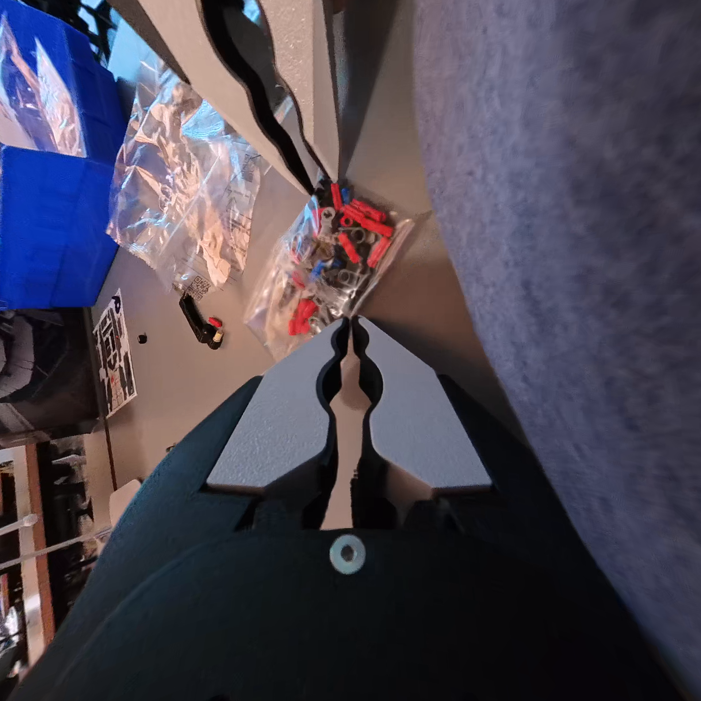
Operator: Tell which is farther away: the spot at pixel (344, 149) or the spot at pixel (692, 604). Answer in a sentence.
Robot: Between the spot at pixel (344, 149) and the spot at pixel (692, 604), the more distant from the lens is the spot at pixel (344, 149).
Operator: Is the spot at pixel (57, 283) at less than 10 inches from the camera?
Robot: nope
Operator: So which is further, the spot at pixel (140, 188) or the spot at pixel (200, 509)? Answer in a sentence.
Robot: Of the spot at pixel (140, 188) and the spot at pixel (200, 509), the one with the larger depth is the spot at pixel (140, 188).
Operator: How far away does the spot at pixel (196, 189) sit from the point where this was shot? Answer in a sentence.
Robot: From the lens, the spot at pixel (196, 189) is about 9.6 inches away.
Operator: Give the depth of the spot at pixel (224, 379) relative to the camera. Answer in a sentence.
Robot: The camera sees the spot at pixel (224, 379) at a depth of 9.4 inches.
